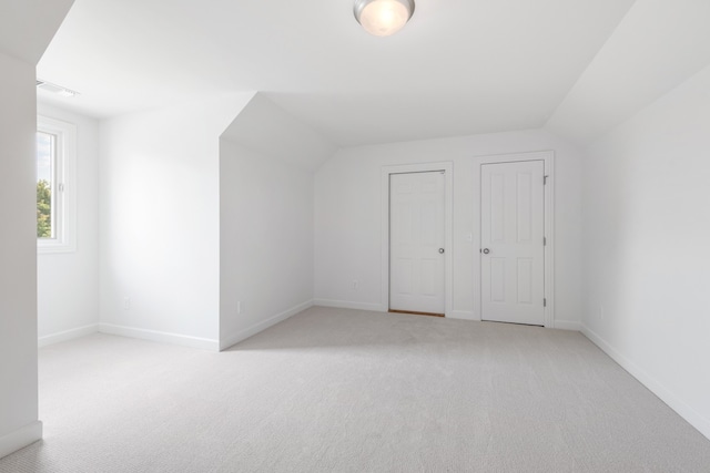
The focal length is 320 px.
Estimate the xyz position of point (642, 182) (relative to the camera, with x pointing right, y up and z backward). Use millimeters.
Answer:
(2327, 439, -2549)

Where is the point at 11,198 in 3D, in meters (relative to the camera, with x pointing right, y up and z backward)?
(-1.80, 0.20, -1.66)

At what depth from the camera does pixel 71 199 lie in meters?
3.44

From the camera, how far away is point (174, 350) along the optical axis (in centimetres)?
314

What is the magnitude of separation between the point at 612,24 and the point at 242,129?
9.81 feet

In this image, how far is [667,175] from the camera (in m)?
2.26

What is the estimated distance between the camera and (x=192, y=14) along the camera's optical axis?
1.83 metres

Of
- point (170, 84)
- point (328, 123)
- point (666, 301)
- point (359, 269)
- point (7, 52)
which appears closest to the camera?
point (7, 52)

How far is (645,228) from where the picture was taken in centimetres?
253

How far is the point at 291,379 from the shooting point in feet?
8.29

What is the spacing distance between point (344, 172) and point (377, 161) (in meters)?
0.55

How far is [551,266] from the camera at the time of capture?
12.7 ft

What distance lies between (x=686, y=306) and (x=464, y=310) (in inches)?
92.1

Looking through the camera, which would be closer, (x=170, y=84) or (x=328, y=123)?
(x=170, y=84)

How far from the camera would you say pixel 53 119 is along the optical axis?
326 centimetres

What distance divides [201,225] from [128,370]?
4.61 ft

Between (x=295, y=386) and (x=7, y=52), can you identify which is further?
(x=295, y=386)

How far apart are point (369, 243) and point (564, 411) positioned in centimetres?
309

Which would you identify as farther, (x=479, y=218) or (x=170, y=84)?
(x=479, y=218)

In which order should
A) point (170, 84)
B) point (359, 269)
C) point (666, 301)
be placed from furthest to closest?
1. point (359, 269)
2. point (170, 84)
3. point (666, 301)

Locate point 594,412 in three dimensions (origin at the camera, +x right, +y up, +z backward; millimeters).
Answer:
(1561, -1151, -2059)

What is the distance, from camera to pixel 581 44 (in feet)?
6.97

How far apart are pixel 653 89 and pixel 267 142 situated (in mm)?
3437
